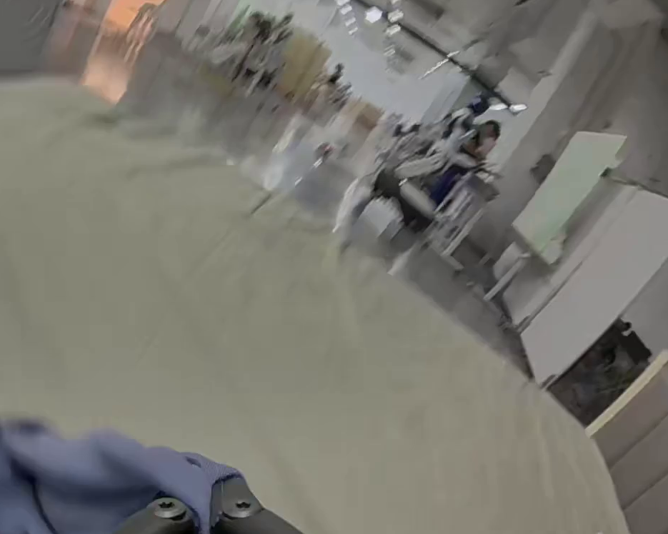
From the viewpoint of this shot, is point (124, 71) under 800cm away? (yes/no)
yes
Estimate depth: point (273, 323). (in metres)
0.50m
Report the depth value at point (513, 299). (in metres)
4.08m
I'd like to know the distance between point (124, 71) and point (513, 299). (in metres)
4.47m
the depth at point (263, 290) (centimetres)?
55cm
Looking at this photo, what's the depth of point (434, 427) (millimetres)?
562mm
